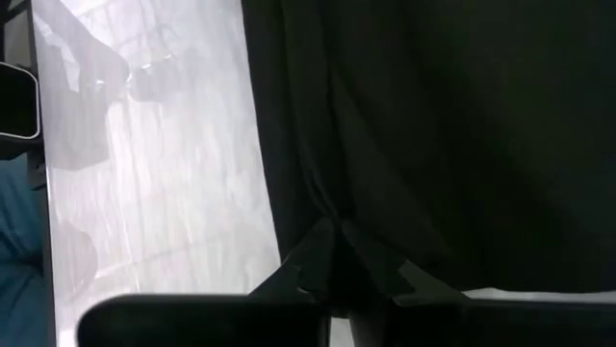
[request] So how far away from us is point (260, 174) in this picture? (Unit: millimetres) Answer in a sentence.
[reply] The depth is 125 mm.
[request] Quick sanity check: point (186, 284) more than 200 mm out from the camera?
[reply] No
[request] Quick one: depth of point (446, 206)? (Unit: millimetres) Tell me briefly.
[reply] 108 mm from the camera.
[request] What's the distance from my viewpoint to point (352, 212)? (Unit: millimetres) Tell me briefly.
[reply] Somewhere near 115 mm.
